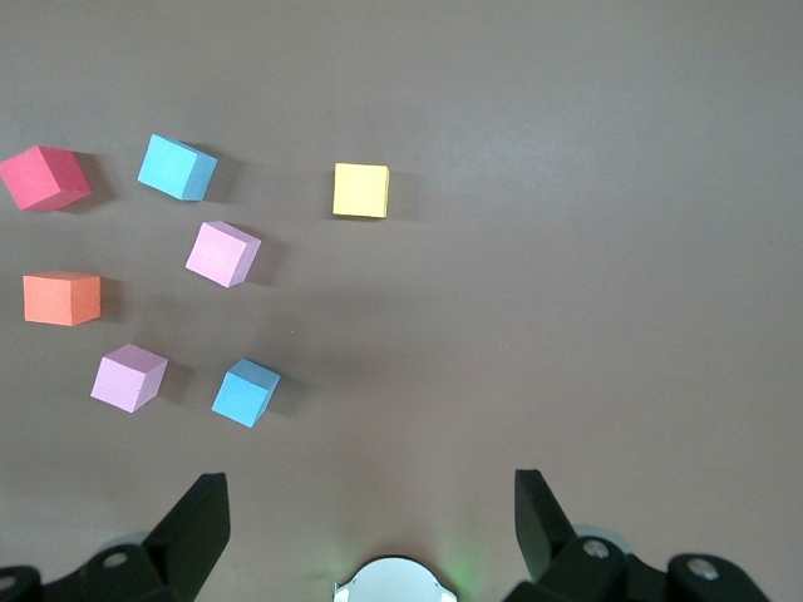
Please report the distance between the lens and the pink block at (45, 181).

About 59.1 cm.

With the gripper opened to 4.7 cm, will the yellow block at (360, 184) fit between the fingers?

No.

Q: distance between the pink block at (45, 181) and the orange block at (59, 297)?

About 14.6 cm.

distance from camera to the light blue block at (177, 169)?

About 58.4 cm.

